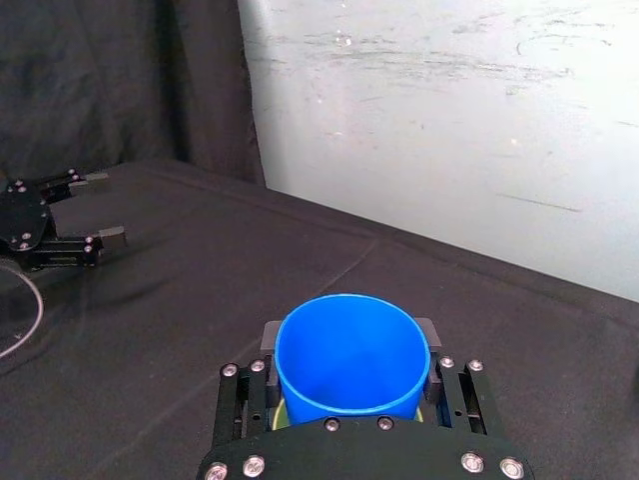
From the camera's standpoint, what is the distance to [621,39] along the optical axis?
0.459 m

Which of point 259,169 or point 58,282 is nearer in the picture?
point 58,282

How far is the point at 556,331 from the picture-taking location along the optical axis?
31.1cm

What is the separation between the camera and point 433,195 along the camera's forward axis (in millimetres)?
724

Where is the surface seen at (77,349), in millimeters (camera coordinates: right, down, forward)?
(-211, 88, 334)

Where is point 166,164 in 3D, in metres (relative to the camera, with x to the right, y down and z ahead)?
(-0.302, -0.157, 0.753)

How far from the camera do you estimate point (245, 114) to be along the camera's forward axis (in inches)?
32.43

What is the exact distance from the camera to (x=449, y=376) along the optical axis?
6.07 inches

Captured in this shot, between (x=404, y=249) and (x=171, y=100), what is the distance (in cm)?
62.2

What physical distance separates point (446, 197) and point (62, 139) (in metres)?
0.691

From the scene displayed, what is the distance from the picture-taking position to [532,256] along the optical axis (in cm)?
64.1

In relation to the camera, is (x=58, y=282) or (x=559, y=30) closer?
(x=58, y=282)

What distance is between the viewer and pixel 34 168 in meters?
0.676

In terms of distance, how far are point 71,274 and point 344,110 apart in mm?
564

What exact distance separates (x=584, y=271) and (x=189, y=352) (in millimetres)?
579

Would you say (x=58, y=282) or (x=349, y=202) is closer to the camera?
(x=58, y=282)

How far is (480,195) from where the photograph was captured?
660mm

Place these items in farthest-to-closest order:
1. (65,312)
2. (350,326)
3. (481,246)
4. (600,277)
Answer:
1. (481,246)
2. (600,277)
3. (65,312)
4. (350,326)

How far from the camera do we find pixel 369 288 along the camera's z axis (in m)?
0.378

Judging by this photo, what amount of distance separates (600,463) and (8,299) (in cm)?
52.1

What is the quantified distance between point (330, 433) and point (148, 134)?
0.807 m

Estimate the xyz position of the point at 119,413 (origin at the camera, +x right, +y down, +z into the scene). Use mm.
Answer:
(-145, 118, 276)

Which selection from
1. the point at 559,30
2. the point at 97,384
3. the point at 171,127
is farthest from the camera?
the point at 171,127
